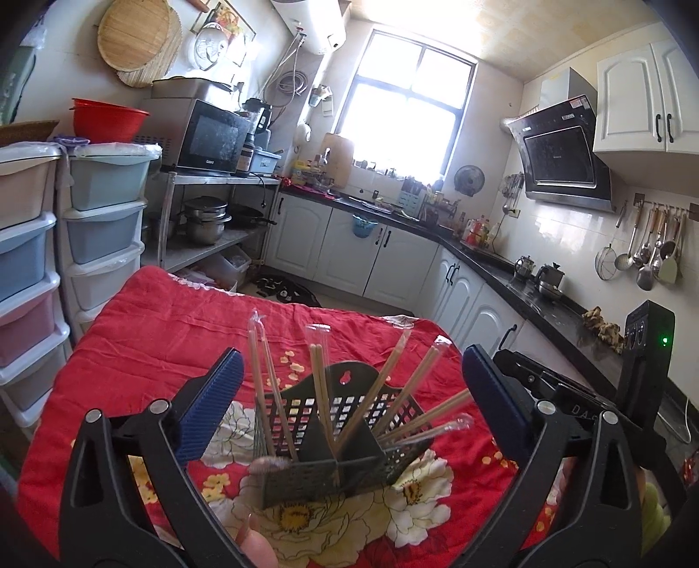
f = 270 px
The distance from the camera to the dark perforated utensil basket located at column 332, row 454 is 8in.
The distance from the camera to the red flowered cloth located at column 144, row 348 is 13in.
The distance from the camera to the spot at pixel column 481, row 181 is 86in.
The distance from the camera to the spot at pixel column 191, row 269 is 45in.
